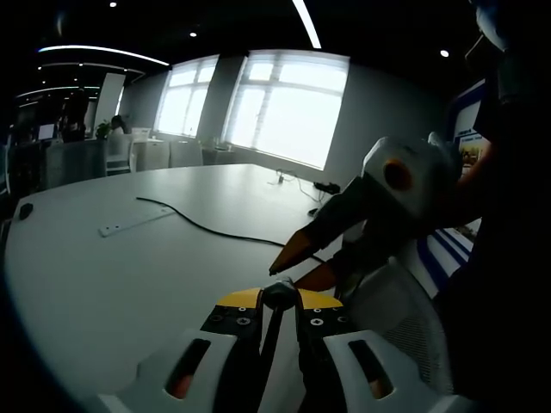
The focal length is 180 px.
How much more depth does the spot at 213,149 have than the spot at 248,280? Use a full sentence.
The additional distance from the camera to the spot at 213,149, beyond the spot at 248,280, is 7.4 feet.
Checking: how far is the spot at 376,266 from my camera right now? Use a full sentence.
The camera sees the spot at 376,266 at a depth of 0.5 feet.
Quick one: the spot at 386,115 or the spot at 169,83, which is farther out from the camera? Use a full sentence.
Out of the spot at 169,83 and the spot at 386,115, the one further from the camera is the spot at 169,83.
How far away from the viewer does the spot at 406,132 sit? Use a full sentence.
The spot at 406,132 has a depth from the camera of 5.9 feet.
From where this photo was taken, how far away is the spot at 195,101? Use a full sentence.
The distance from the camera to the spot at 195,101 is 10.4 feet.
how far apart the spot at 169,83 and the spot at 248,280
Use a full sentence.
The actual distance between the spot at 169,83 and the spot at 248,280 is close to 18.2 feet.
